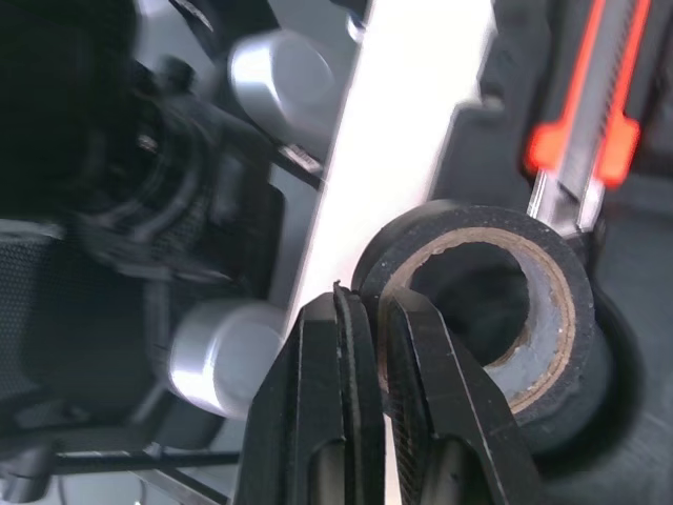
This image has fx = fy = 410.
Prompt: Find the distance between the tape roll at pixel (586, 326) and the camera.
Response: It's about 3.9 in away.

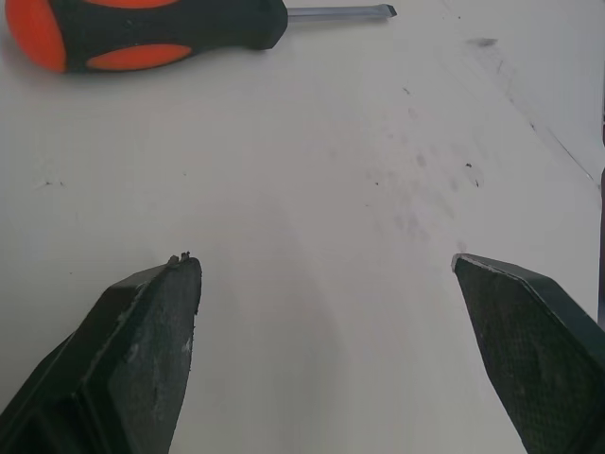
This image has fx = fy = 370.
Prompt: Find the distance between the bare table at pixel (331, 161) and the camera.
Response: It's about 6.2 in away.

